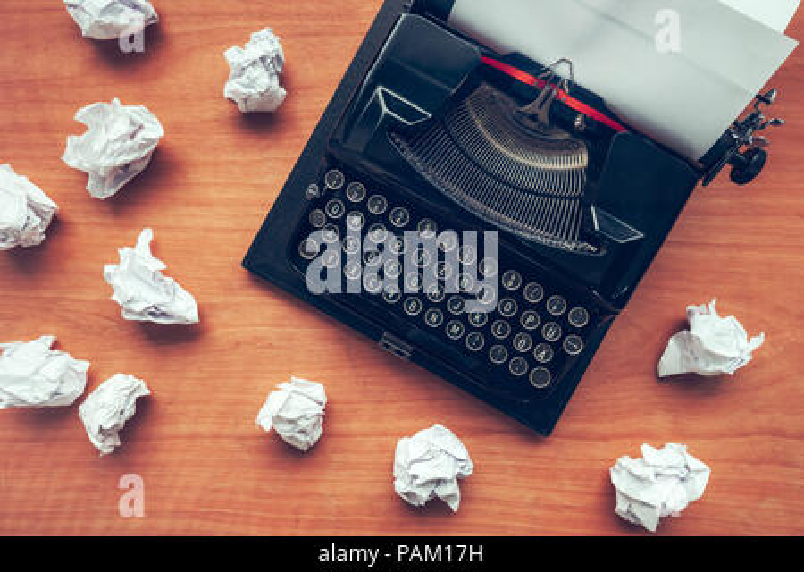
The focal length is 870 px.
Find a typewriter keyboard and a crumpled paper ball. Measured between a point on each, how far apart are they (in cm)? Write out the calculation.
Typewriter keyboard: at (485, 338), depth ≈ 64.3 cm
Crumpled paper ball: at (708, 345), depth ≈ 64.6 cm
Gap across the image ≈ 16.6 cm
Depth gap = 64.6 − 64.3 = 0.3 cm
Straight-line distance = √(gap across the image² + depth gap²) = √(16.6² + 0.3²) = 16.6 cm
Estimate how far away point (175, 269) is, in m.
0.669
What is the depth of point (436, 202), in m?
0.601
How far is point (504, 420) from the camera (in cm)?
66.4
